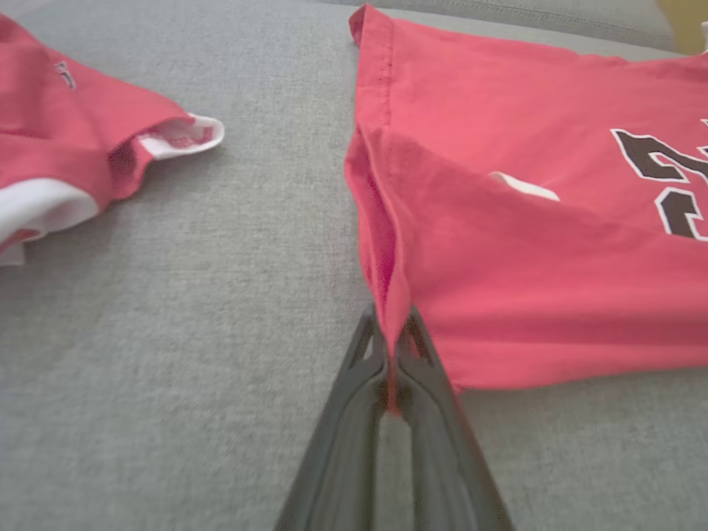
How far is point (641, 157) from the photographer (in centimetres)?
18.3

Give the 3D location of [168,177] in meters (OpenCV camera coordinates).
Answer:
(-0.076, -0.036, 0.157)

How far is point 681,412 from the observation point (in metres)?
0.112

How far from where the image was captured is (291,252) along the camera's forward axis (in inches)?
5.46

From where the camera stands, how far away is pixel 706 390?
0.383 feet

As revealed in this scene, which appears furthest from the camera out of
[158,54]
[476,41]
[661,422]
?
[476,41]

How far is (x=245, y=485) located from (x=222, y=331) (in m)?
0.047

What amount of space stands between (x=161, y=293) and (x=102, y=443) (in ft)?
0.156

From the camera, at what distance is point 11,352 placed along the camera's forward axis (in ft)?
0.380

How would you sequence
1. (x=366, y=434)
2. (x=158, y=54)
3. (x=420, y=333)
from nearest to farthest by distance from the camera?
(x=366, y=434)
(x=420, y=333)
(x=158, y=54)

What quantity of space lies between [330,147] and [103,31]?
0.187 metres

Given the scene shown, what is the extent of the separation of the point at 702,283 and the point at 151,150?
22.3 cm

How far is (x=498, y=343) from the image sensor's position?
0.120 metres

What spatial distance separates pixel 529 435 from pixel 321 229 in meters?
0.104

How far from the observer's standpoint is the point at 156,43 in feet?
0.748

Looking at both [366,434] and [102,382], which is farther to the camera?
[102,382]

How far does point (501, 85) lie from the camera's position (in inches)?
8.54

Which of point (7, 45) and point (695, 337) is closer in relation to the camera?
point (695, 337)

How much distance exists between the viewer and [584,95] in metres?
0.219

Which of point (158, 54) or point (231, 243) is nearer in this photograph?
point (231, 243)

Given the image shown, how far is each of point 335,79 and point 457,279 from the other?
146mm

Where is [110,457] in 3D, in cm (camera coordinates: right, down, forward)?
(-6.8, 5.4, 10.2)

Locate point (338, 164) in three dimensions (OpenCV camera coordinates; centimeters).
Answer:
(-0.6, -4.5, 16.6)
